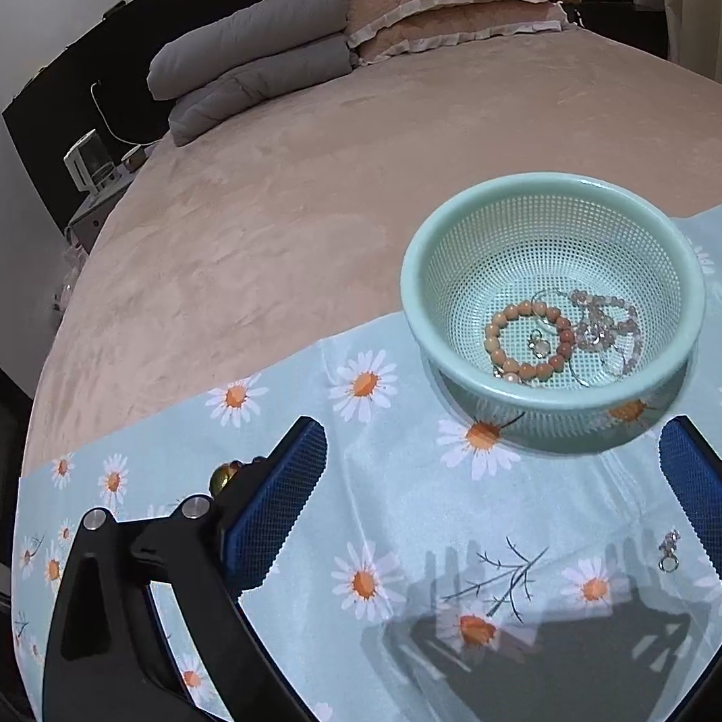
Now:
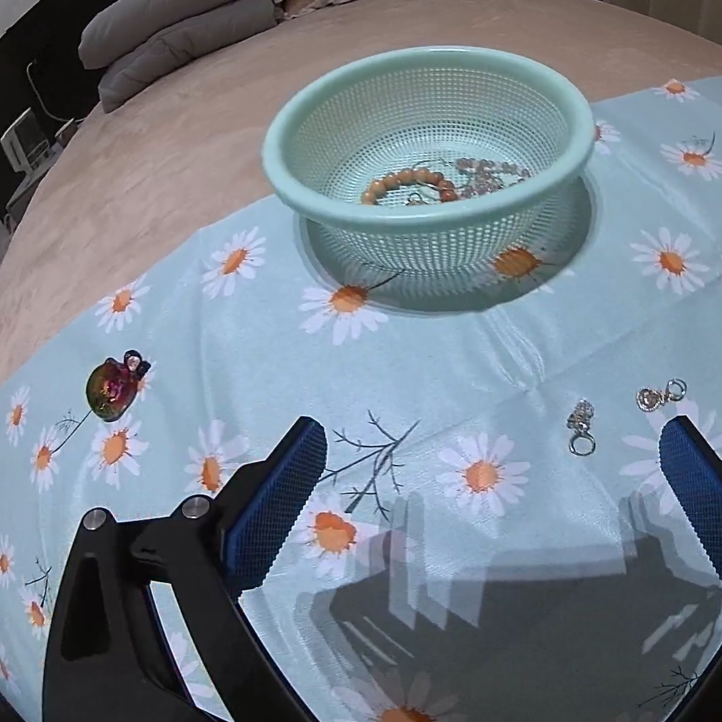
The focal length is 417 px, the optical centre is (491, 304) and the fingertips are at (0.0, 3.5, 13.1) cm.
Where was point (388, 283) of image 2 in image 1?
[517, 421]
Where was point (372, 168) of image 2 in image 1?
[490, 292]
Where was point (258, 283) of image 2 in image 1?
[395, 413]
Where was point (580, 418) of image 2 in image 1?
[669, 543]
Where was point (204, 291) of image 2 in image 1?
[335, 410]
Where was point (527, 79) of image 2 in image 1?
[640, 220]
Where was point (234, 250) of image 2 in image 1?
[362, 371]
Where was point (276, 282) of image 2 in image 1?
[412, 412]
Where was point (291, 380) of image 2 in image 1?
[436, 510]
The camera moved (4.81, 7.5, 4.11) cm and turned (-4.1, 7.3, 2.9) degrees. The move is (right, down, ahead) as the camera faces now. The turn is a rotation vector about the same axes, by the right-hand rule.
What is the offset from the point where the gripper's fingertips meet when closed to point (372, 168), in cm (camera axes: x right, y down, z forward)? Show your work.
Same point in image 1: (490, 292)
Lens distortion: too large to triangulate
Depth by eye ≈ 31.5 cm
Right of the camera ≈ -9.6 cm
Down from the camera ≈ -11.0 cm
From the fingertips = (right, down, depth) − fingertips = (-9.6, -11.0, 31.5) − (0.0, 3.5, 13.1) = (-9.6, -14.5, 18.4) cm
Between the fingers? no
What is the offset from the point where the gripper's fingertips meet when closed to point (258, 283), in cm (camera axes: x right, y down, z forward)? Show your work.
Same point in image 1: (395, 413)
Lens distortion: too large to triangulate
Depth by eye ≈ 24.0 cm
Right of the camera ≈ -15.0 cm
Down from the camera ≈ -1.4 cm
From the fingertips = (right, down, depth) − fingertips = (-15.0, -1.4, 24.0) − (0.0, 3.5, 13.1) = (-15.0, -4.9, 10.9) cm
Between the fingers? no
